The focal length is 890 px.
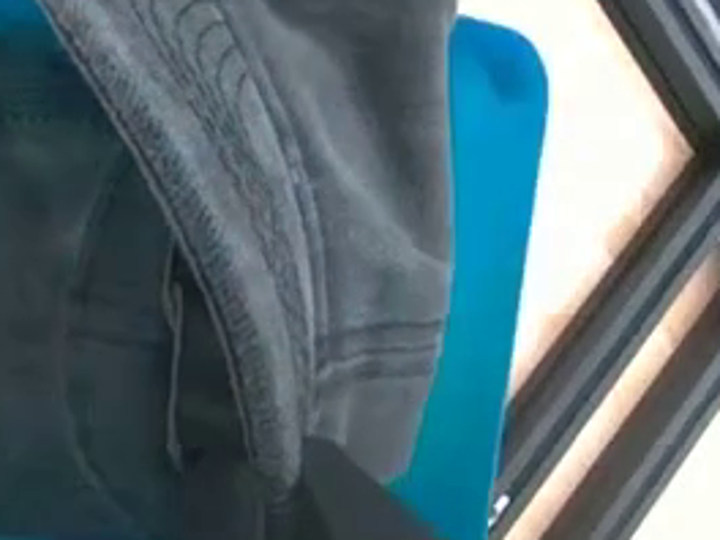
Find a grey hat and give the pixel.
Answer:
[126, 282]

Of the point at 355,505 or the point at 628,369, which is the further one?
the point at 628,369

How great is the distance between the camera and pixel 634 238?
0.40m

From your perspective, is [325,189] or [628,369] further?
[628,369]

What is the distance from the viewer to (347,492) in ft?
0.29

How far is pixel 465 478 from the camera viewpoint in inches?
11.13

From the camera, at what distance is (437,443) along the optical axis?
28.3 cm

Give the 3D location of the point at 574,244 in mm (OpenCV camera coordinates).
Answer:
(84, -10, 386)

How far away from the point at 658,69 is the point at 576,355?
12.4 centimetres

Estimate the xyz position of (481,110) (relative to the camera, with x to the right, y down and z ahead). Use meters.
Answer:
(0.034, -0.047, 0.279)

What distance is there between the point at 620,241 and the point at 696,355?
60mm

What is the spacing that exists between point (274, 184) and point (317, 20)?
0.133 ft

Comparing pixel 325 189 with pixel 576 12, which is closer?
pixel 325 189

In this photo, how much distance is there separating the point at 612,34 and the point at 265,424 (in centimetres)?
33.0

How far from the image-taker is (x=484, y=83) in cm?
27.7

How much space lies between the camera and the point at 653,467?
393 mm

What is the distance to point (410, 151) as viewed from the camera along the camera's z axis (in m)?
0.15

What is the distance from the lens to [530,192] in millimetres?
283
